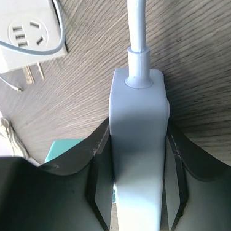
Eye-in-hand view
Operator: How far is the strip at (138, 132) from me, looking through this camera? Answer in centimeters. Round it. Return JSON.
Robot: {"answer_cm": 11}
